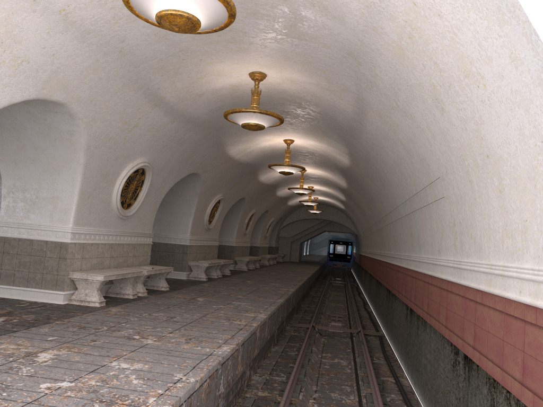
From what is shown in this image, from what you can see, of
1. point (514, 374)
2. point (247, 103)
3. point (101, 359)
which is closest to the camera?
point (514, 374)

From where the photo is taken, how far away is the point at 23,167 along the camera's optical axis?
24.9 feet

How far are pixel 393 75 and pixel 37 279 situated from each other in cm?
620

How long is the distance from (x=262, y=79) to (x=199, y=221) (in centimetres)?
711

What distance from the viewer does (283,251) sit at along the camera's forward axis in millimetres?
33251

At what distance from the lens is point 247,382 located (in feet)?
24.4

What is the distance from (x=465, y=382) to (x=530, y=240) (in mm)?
2421

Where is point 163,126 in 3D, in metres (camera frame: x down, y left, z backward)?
(-1.44, 2.02, -8.80)

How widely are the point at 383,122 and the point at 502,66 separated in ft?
13.0

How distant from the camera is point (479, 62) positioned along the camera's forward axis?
3401mm

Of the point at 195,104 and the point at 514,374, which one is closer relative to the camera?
the point at 514,374

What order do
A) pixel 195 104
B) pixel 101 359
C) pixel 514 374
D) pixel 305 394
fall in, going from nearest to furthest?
1. pixel 514 374
2. pixel 101 359
3. pixel 305 394
4. pixel 195 104

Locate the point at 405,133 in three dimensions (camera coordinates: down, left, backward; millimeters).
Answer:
(-945, -1815, -6375)

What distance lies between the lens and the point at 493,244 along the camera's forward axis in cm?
403

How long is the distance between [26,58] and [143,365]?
3.58 metres

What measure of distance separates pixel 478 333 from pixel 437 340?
2270 millimetres

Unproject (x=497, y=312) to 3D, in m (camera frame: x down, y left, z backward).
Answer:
(0.90, -1.86, -3.87)

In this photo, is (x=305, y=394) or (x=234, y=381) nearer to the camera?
(x=234, y=381)

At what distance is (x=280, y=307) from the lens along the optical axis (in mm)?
9762

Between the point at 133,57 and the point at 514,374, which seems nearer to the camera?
the point at 514,374

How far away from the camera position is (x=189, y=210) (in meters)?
13.4

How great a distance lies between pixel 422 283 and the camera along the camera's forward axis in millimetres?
7387

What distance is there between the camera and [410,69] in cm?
473
